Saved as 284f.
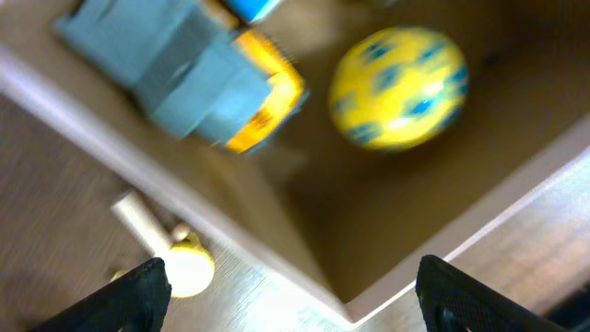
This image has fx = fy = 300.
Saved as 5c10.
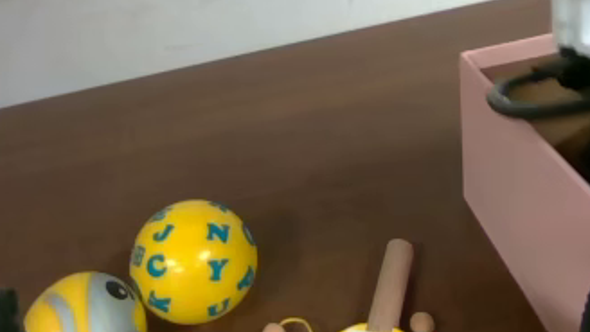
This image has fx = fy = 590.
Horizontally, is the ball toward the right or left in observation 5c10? Left.
